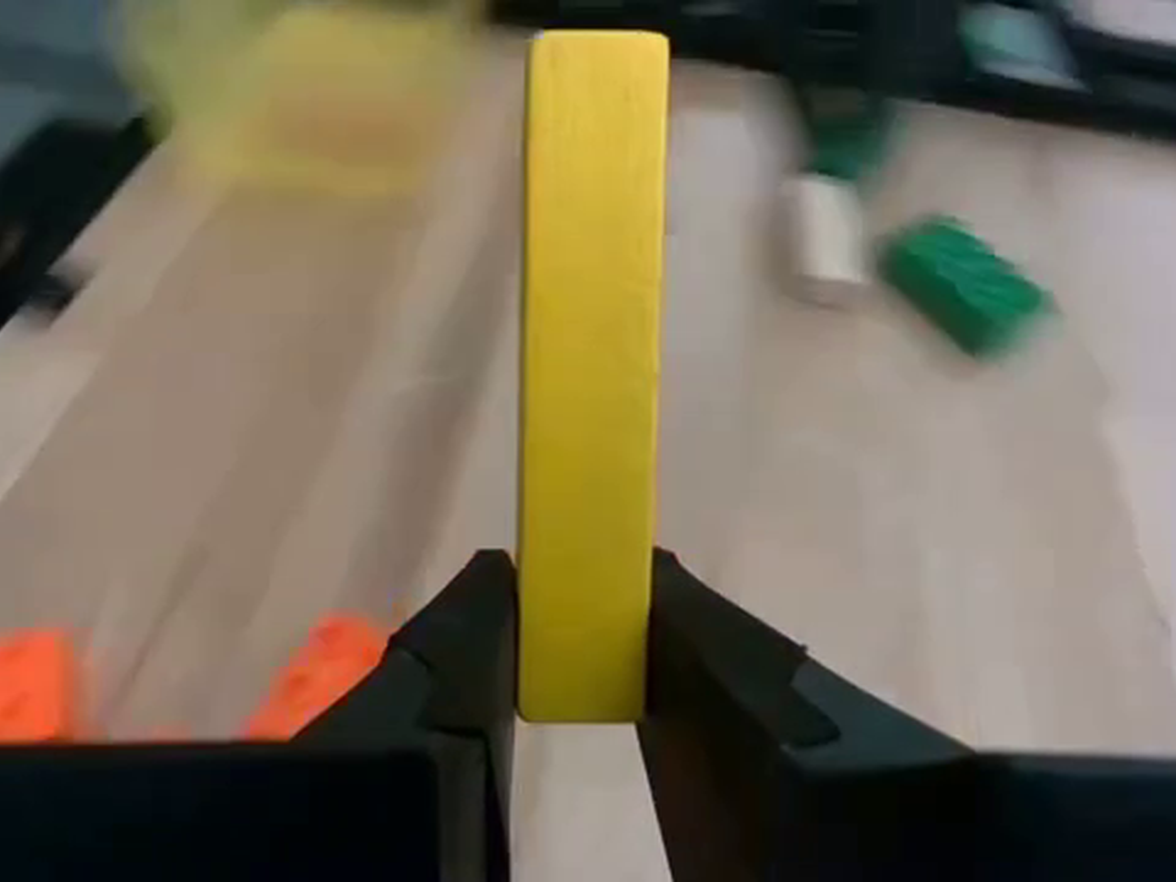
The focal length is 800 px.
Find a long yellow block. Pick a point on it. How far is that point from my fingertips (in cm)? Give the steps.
Where the fingertips would meet: at (583, 580), depth ~ 10.9 cm
Long yellow block: at (596, 322), depth ~ 8.5 cm
Forward = object depth - fingertip depth = 8.5 - 10.9 = -2.4 cm
Right of the fingertips ~ -0.1 cm
Down from the fingertips ~ -3.2 cm
Distance = sqrt(forward**2 + right**2 + down**2) = sqrt((-2.4)**2 + (-0.1)**2 + (-3.2)**2) = 4.0 cm
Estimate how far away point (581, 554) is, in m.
0.088
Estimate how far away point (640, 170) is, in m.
0.083
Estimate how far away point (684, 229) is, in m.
0.347
